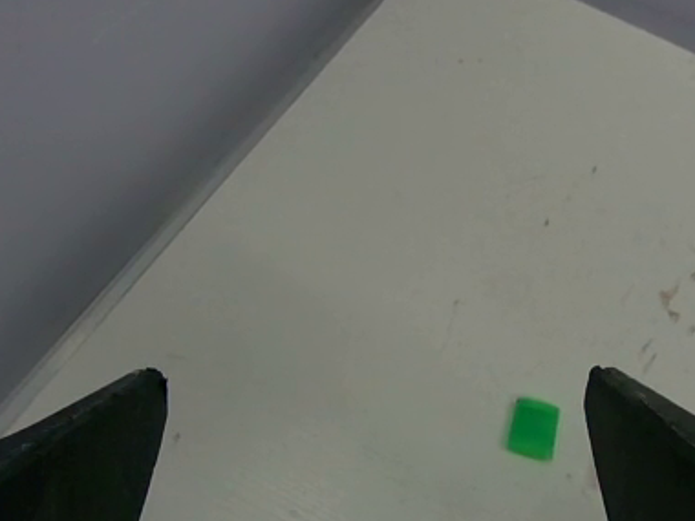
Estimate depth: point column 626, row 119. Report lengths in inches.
20.7 inches

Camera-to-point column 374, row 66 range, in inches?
21.6 inches

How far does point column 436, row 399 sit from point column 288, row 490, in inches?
3.9 inches

